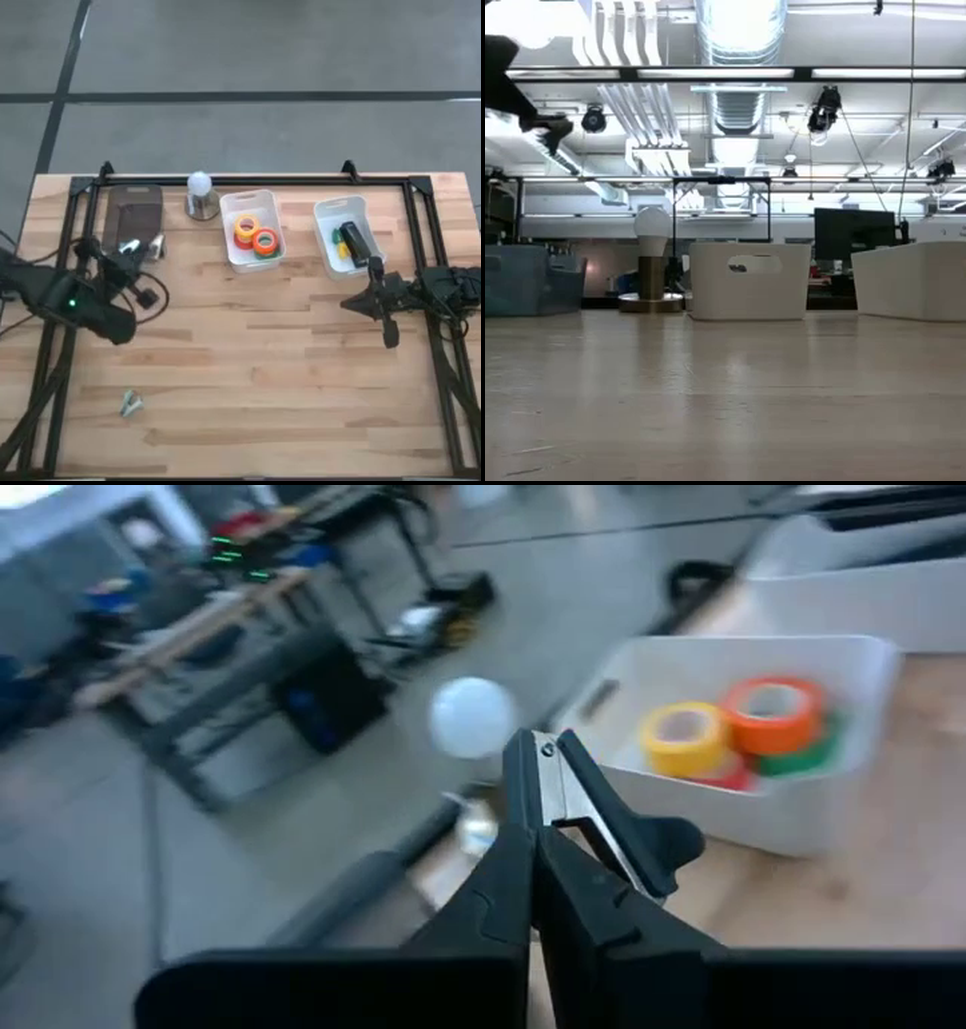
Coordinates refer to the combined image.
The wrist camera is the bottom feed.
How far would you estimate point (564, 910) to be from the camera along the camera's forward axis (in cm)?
7.5

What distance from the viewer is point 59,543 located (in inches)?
123.02

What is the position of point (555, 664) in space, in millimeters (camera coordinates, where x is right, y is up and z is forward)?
(314, 445, 2237)

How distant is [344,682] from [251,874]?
0.93 meters

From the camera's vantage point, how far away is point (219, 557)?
2.36 meters

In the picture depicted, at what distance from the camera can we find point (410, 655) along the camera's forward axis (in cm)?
287.7

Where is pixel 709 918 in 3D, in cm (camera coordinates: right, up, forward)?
(15.0, -10.7, 32.9)

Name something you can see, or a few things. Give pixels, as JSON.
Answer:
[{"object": "staple remover", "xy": [610, 818]}]

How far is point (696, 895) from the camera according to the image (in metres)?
0.35

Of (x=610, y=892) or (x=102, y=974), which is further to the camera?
(x=102, y=974)

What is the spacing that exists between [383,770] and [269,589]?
86.7cm

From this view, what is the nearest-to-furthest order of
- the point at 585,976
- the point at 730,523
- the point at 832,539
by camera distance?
the point at 585,976 → the point at 832,539 → the point at 730,523

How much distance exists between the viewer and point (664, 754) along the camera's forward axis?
15.16 inches

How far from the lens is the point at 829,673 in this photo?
0.38 metres

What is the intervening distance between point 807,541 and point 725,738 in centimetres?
27.5

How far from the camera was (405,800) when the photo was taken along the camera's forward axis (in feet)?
6.16

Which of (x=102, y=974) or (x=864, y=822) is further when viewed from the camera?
(x=102, y=974)

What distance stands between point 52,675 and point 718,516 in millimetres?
4532
